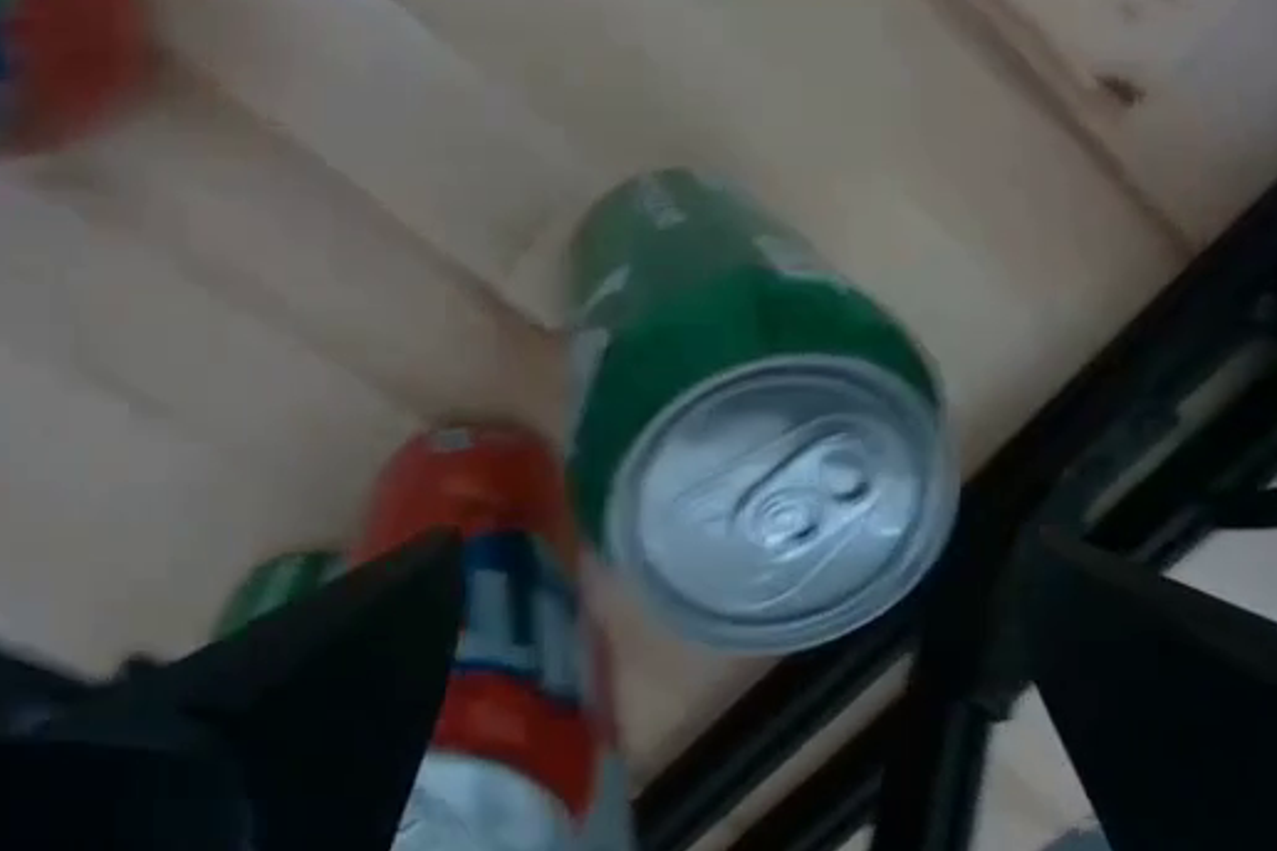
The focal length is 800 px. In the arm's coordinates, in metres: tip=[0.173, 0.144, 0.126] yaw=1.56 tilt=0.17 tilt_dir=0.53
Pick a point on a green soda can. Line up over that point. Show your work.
Green soda can: pixel (756, 414)
Where the gripper would land: (712, 506)
Offset right in the image ≈ 0.006 m
Offset up in the image ≈ 0.015 m
Image right, in the arm's axes = (cos(yaw), sin(yaw)) = (cos(1.56), sin(1.56)) = (0.011, 1.000)
Image up, in the arm's axes = (-sin(yaw), cos(yaw)) = (-1.000, 0.011)
Move = offset right · image right + offset up · image up = 0.006 · (0.011, 1.000) + 0.015 · (-1.000, 0.011) = (-0.015, 0.006) m
New position = tip + move = (0.173, 0.144) + (-0.015, 0.006) = (0.158, 0.150) m
Length of the move = √((-0.015)² + 0.006²) = 0.016 m
Lined up before the move (within 0.02 m)? 0.016 < 0.02, so yes
